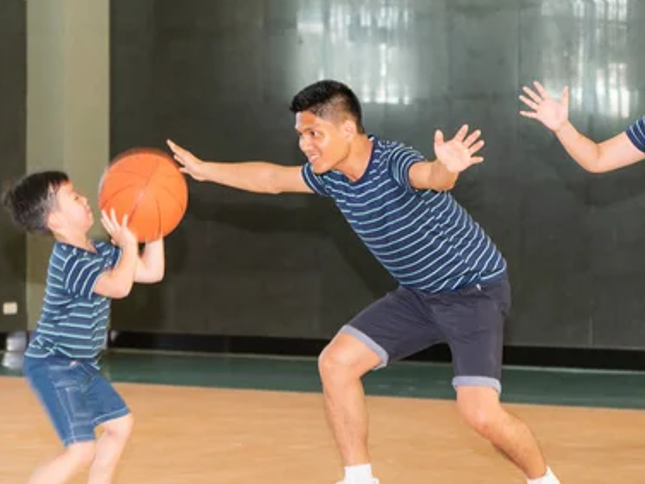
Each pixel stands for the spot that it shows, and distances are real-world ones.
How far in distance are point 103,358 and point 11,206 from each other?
9676 mm

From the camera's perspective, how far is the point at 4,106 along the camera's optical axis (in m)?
16.1

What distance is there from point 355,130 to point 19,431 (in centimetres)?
370

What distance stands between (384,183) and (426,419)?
3.92 m

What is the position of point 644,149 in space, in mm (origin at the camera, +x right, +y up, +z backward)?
(1147, 330, -6304)

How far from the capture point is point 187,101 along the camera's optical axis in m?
15.8

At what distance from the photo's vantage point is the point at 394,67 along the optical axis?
14.5 meters

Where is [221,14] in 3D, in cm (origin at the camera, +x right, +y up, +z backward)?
(-89, 200, -1561)

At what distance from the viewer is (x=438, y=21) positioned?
14.3 m

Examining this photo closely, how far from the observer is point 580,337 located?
44.7ft

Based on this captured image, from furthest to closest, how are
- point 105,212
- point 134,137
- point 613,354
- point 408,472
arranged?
point 134,137 > point 613,354 > point 408,472 > point 105,212

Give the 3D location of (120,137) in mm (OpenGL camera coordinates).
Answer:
(-1826, 945, -16122)

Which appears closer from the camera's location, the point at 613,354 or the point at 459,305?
the point at 459,305

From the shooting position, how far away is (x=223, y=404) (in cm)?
1057

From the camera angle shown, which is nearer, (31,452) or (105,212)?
(105,212)

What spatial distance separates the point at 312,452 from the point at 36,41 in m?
8.91

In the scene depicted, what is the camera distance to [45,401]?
562cm

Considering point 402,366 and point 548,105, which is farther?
point 402,366

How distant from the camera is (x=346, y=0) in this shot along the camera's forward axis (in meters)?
14.9

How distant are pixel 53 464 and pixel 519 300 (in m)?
8.71

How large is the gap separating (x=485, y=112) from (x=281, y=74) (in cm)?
208

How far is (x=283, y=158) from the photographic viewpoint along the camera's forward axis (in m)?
15.2

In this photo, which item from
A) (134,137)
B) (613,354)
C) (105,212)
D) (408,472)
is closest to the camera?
(105,212)
